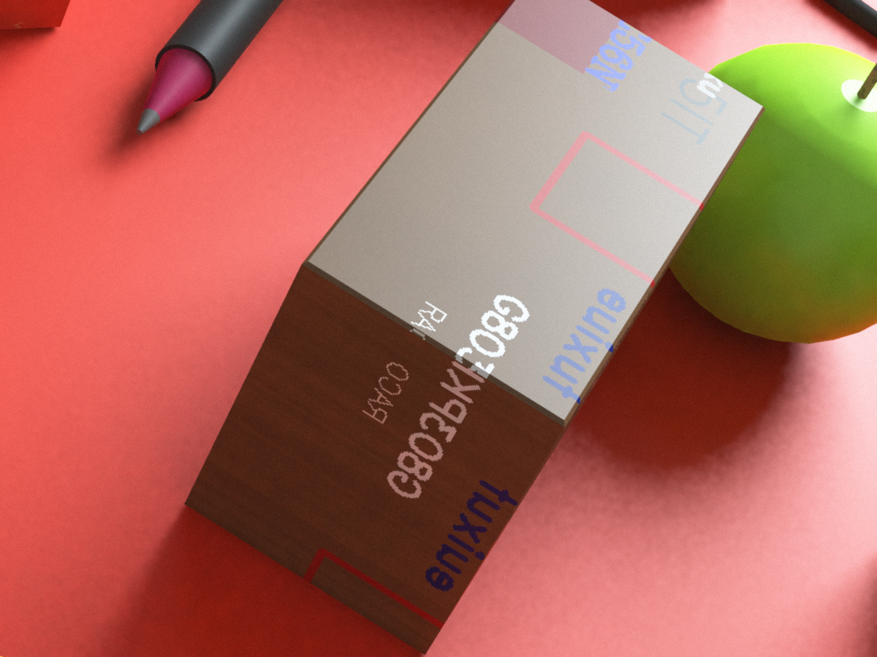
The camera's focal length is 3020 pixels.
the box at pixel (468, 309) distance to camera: 58.6 cm
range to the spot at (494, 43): 64.4 cm
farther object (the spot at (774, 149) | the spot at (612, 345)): The spot at (774, 149)
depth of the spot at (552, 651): 64.2 cm
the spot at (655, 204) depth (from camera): 62.8 cm
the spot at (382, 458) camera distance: 60.0 cm
